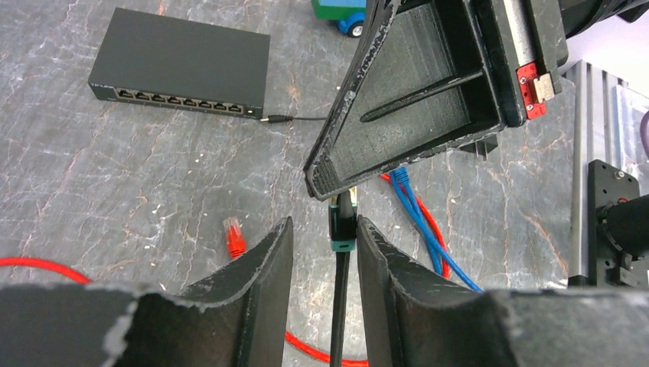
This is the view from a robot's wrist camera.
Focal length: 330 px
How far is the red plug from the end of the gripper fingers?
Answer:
15.9 cm.
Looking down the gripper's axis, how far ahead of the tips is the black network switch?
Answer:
22.2 cm.
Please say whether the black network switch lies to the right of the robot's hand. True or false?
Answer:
False.
